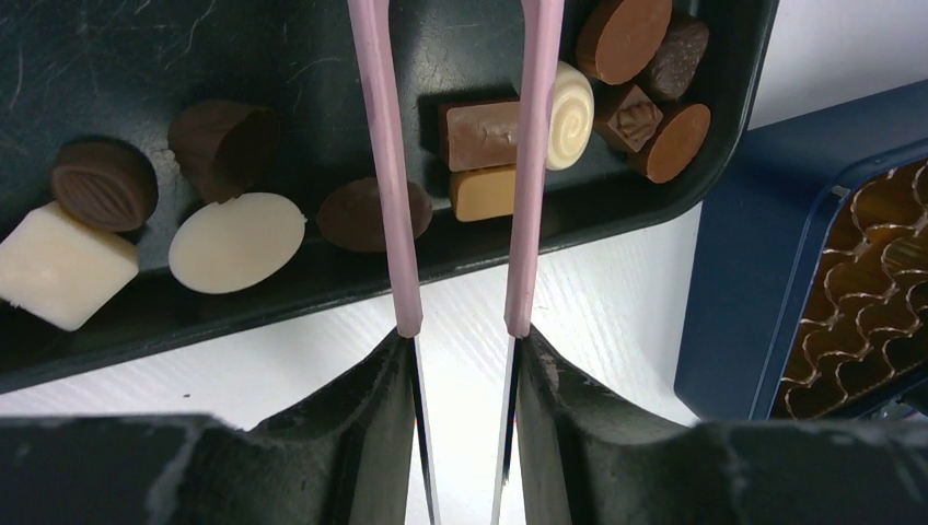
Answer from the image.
Operator: Is the white cube left or right of the robot hand?
Robot: left
Operator: How much space is there between your fingertips and the tray near x=810, y=158? Give it in cm.
Robot: 16.1 cm
